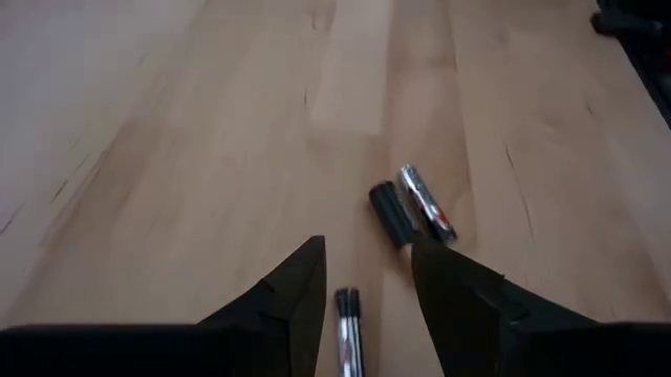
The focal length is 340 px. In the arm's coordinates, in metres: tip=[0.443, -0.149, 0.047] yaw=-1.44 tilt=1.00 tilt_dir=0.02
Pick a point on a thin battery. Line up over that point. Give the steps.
Thin battery: pixel (348, 330)
Going straight down, the gripper lands at: (346, 293)
Gap right in the picture ≈ 0.001 m
Gap up in the picture ≈ -0.015 m
Picture right, in the arm's axes = (cos(yaw), sin(yaw)) = (cos(-1.44), sin(-1.44)) = (0.130, -0.991)
Picture up, in the arm's axes = (-sin(yaw), cos(yaw)) = (0.991, 0.130)
Move = gap right × picture right + gap up × picture up = 0.001 × (0.130, -0.991) + (-0.015) × (0.991, 0.130) = (-0.015, -0.003) m
Target = tip + move = (0.443, -0.149) + (-0.015, -0.003) = (0.428, -0.152) m
Length of the move = √((-0.015)² + (-0.003)²) = 0.015 m
Lined up to begin with (within 0.02 m)? 0.015 < 0.02, so yes
